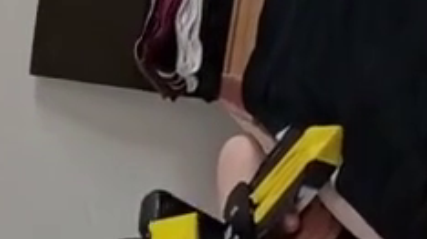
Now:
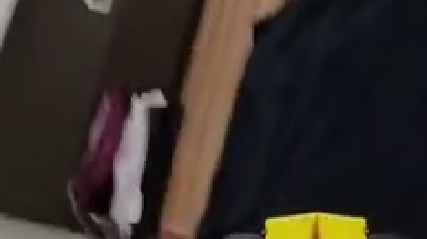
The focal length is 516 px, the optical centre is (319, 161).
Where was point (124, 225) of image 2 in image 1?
[189, 77]
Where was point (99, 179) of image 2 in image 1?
[161, 37]
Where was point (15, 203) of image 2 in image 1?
[85, 69]
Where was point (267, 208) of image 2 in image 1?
[277, 67]
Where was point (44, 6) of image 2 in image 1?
out of view
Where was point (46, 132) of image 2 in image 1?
out of view
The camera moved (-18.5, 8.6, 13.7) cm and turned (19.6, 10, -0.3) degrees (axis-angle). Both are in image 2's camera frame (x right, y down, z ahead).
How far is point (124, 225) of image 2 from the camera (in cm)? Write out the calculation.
Match in image 1: (189, 77)
Lens distortion: too large to triangulate
Depth by eye ≈ 171.2 cm
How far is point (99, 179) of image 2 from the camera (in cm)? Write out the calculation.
Match in image 1: (161, 37)
Lens distortion: too large to triangulate
Depth by eye ≈ 164.9 cm
